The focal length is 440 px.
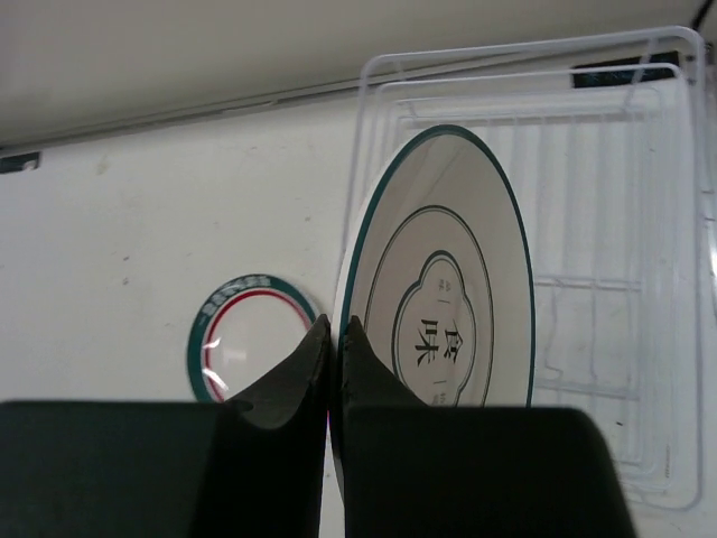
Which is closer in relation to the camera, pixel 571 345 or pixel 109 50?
pixel 571 345

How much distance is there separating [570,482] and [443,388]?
0.19 metres

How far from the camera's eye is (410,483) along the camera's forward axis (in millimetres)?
30

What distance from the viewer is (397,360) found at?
0.19 m

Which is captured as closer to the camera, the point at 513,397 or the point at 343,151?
the point at 513,397

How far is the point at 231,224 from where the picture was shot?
0.63m

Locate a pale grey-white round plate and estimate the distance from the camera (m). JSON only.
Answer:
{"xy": [448, 281], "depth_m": 0.215}

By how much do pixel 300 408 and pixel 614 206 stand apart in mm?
503

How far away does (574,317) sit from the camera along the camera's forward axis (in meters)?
0.47

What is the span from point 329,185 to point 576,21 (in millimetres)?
341

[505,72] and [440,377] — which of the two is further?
[505,72]

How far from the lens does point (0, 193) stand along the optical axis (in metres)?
0.80

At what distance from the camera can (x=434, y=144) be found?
0.614 ft

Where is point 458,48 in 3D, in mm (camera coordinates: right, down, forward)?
(122, -277, 532)

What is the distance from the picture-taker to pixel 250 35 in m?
0.53

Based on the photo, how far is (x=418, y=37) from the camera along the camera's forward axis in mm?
518

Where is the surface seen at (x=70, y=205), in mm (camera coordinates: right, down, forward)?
(-490, -119, 736)

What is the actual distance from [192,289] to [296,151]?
0.806ft
